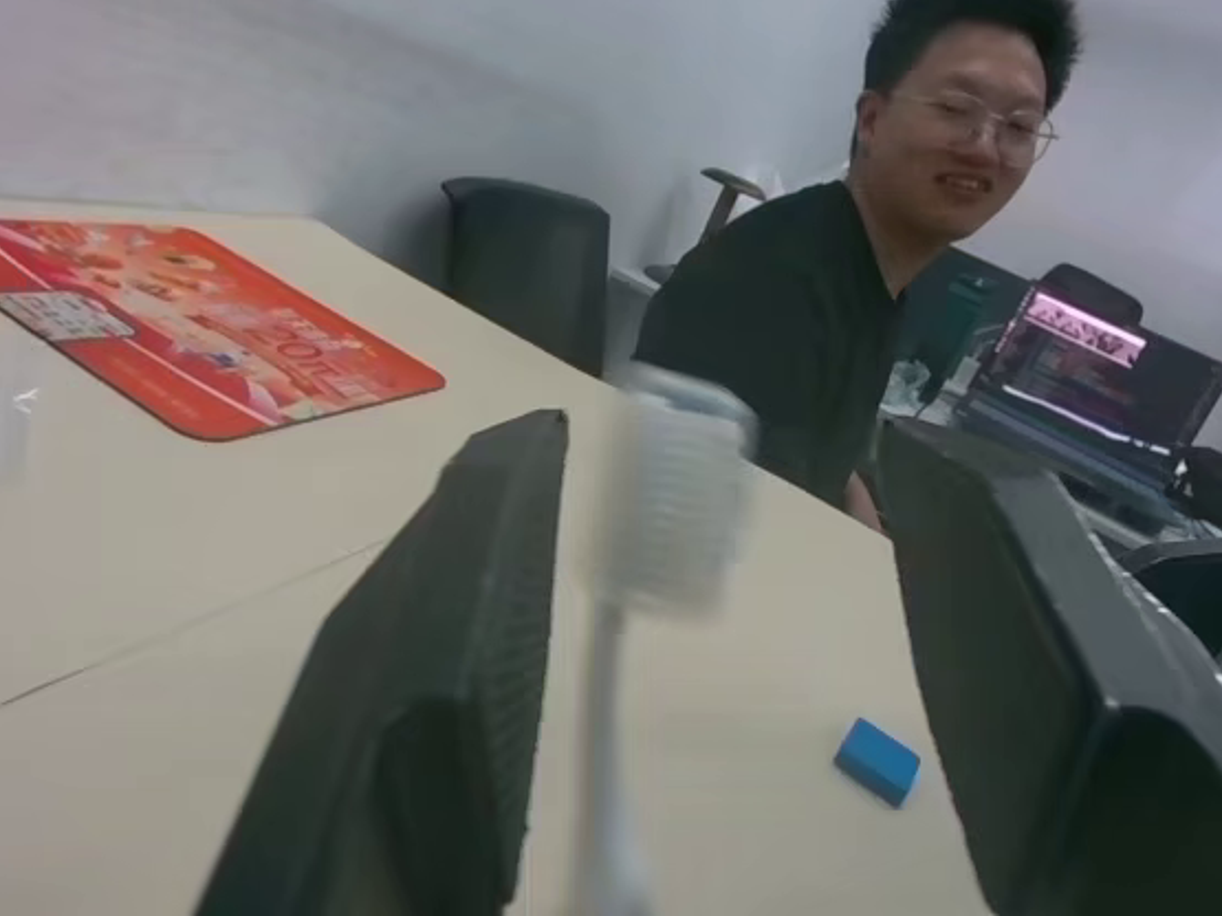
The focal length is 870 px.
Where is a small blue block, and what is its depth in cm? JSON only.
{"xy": [873, 756], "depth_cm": 39.0}
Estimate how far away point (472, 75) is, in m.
1.034
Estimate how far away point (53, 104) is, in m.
0.671
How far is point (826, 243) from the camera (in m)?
0.898
